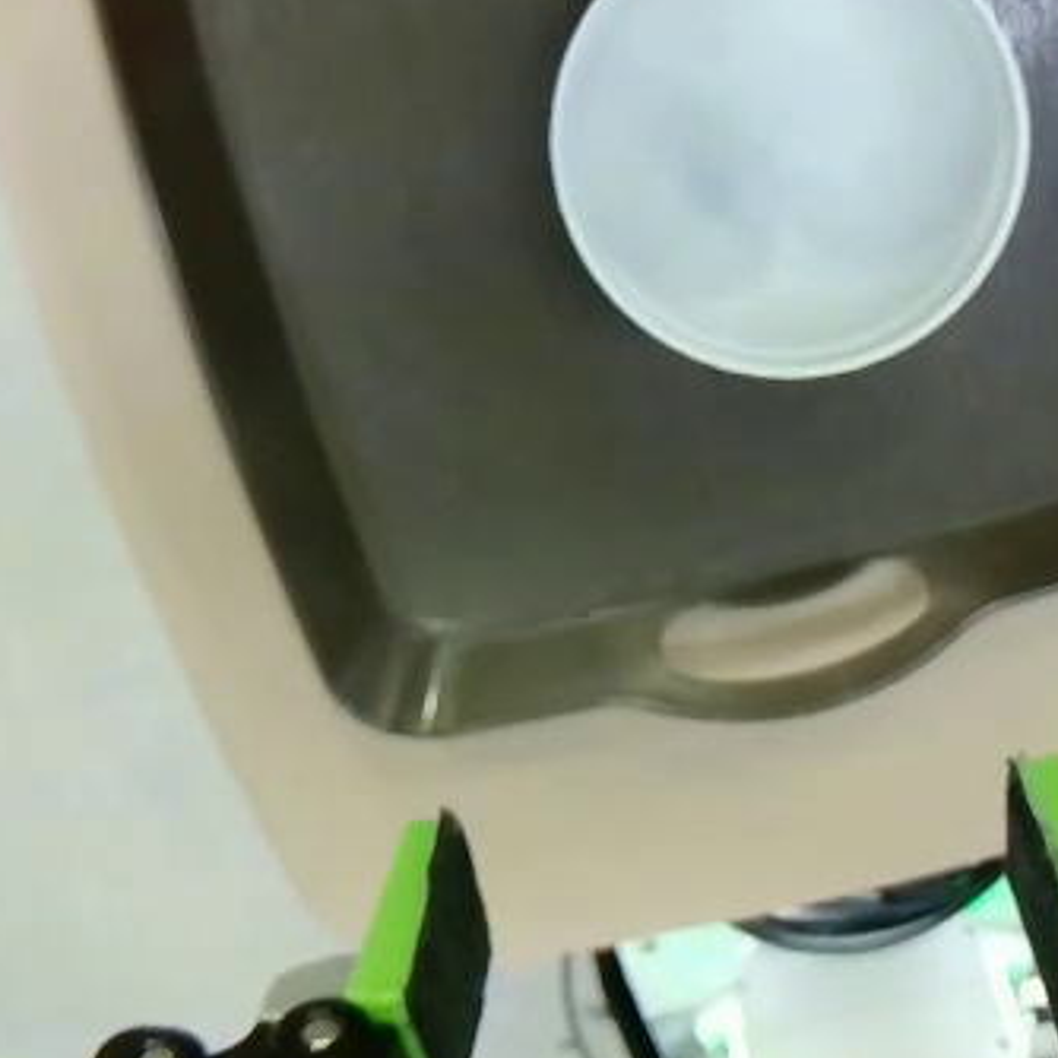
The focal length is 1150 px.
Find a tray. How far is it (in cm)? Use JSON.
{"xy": [524, 514], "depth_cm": 34.4}
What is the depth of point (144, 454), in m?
0.33
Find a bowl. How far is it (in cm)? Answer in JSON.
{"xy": [793, 102], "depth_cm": 29.6}
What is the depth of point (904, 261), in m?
0.29
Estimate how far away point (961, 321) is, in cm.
34.4
